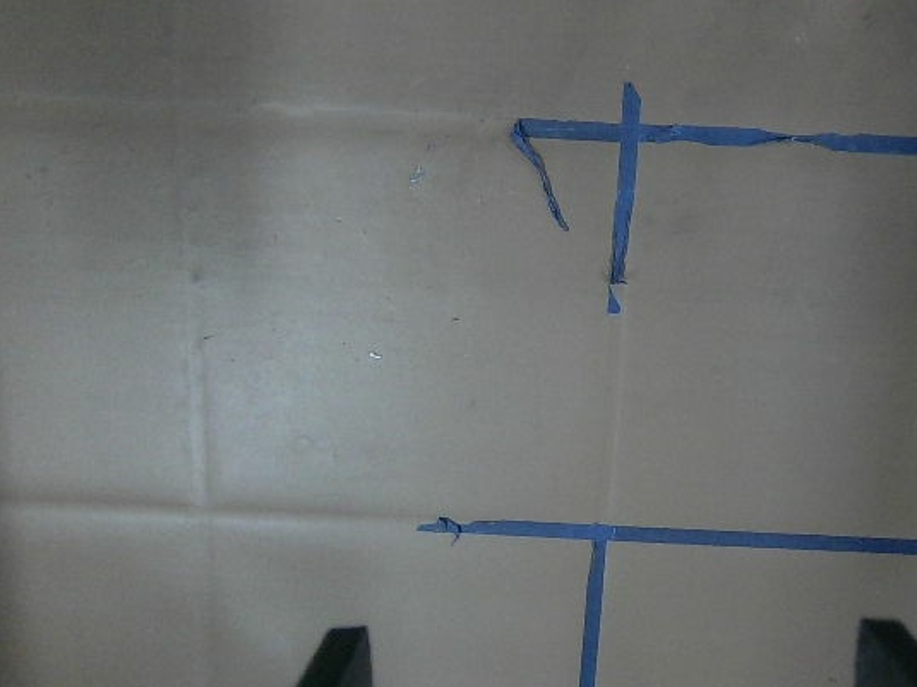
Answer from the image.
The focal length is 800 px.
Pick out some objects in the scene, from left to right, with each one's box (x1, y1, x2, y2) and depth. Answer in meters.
1. blue tape: [418, 517, 614, 541]; 0.493 m
2. blue tape: [610, 82, 641, 284]; 0.438 m

